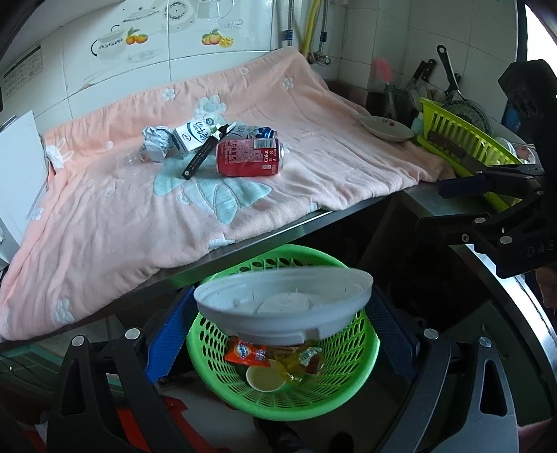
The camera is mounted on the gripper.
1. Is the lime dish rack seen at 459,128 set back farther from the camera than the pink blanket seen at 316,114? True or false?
false
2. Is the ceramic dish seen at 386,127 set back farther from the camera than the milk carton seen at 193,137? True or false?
true
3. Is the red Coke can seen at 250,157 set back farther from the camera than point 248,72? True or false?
false
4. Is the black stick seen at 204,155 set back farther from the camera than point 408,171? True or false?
false
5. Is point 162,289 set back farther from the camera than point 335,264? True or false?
false
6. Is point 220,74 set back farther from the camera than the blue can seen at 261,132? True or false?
true
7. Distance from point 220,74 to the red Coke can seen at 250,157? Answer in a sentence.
As the crow flies, the red Coke can seen at 250,157 to point 220,74 is 41.8 cm.
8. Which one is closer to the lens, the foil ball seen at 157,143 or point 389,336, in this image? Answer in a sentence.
Depth-wise, of the foil ball seen at 157,143 and point 389,336, the nearer is point 389,336.
